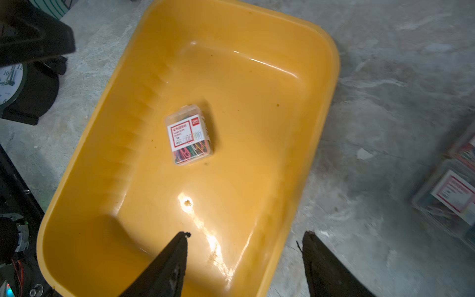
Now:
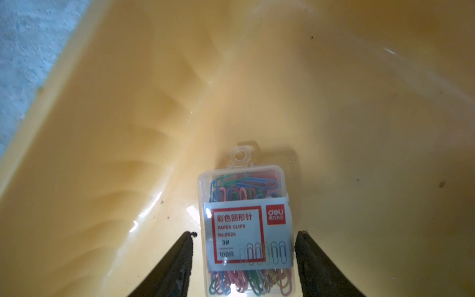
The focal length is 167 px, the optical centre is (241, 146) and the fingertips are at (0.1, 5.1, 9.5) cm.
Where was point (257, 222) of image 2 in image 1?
[188, 126]
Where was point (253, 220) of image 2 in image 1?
[187, 126]
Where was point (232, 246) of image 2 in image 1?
[180, 138]
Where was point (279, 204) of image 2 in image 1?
[196, 117]
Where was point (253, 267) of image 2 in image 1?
[189, 144]
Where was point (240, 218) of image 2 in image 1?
[181, 127]
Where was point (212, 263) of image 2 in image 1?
[173, 147]
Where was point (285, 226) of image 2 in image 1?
[199, 124]
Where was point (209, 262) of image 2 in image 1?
[172, 148]
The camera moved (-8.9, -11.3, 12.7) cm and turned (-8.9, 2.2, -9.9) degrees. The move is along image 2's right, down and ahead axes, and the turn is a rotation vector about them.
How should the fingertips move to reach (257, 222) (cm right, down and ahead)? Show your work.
Same point in image 1: (188, 126)
Lens distortion: small
Without the rotation = (188, 126) rotated by (8.9, -2.2, 9.9) degrees = (186, 89)
Disparity in y = 89 - 222 = -133 px
Pixels from centre = 89 - 146 = -57 px
Depth = (focal length * move down - pixels from centre * move ahead) / disparity = (167 * (-11.3) - (-57) * 12.7) / (-133) = (-1887.1 - (-723.9)) / (-133) = -1163.2 / (-133) = 8.7 cm
Right of the camera ~ 0.9 cm
Down from the camera ~ 3.7 cm
From the fingertips = (right, down, depth) - fingertips = (0.9, 3.7, 8.7) - (0.1, 5.1, 9.5) = (0.8, -1.4, -0.8) cm
Would closing now pinch that exact spot? maybe
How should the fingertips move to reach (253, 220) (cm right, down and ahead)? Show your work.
Same point in image 1: (187, 126)
Lens distortion: small
Without the rotation = (187, 126) rotated by (8.9, -2.2, 9.9) degrees = (185, 88)
Disparity in y = 88 - 220 = -132 px
Pixels from centre = 88 - 146 = -58 px
Depth = (focal length * move down - pixels from centre * move ahead) / disparity = (167 * (-11.3) - (-58) * 12.7) / (-132) = (-1887.1 - (-736.6)) / (-132) = -1150.5 / (-132) = 8.7 cm
Right of the camera ~ 0.6 cm
Down from the camera ~ 3.6 cm
From the fingertips = (right, down, depth) - fingertips = (0.6, 3.6, 8.7) - (0.1, 5.1, 9.5) = (0.5, -1.5, -0.8) cm
Would closing now pinch that exact spot? maybe
